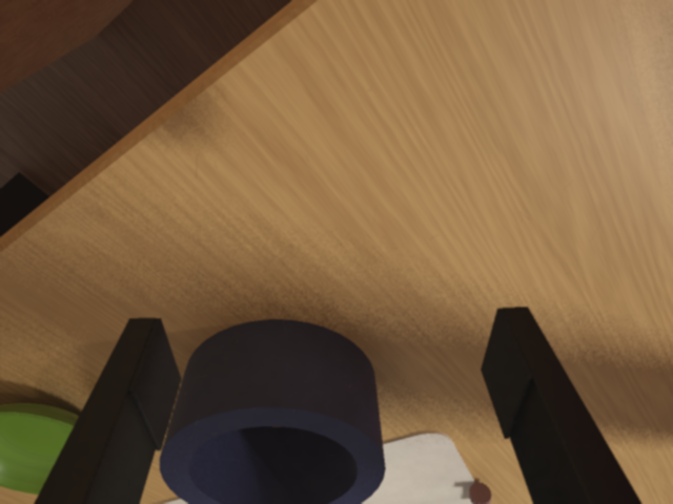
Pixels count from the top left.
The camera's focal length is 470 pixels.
### Estimate depth: point <223, 300>. [mm]
About 212mm.

### Estimate depth: the bolt at <480, 494>. [mm]
About 307mm.

### Estimate depth: the bowl at <31, 443>. [mm]
About 269mm.

### Estimate depth: point <57, 433>. [mm]
About 263mm.

### Estimate depth: point <476, 60>. [mm]
About 151mm.

